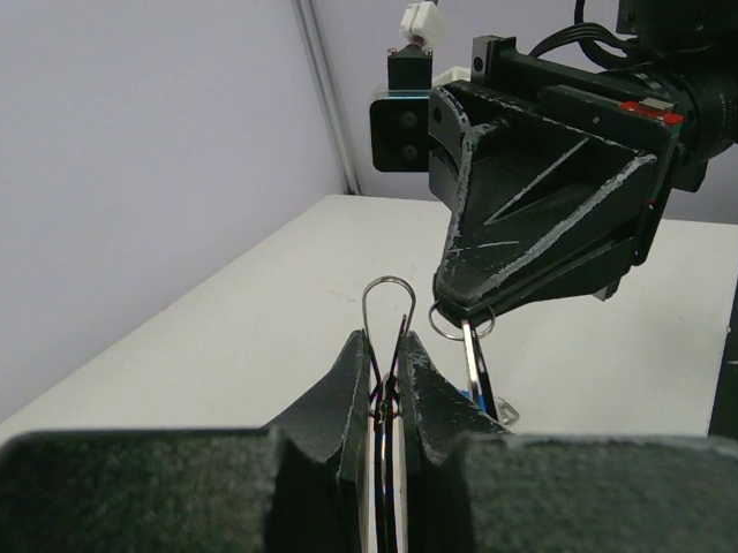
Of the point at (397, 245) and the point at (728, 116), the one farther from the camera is the point at (397, 245).
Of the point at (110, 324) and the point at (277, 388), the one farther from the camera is the point at (110, 324).
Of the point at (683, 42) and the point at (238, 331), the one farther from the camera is the point at (238, 331).
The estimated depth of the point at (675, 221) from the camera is 635 millimeters.
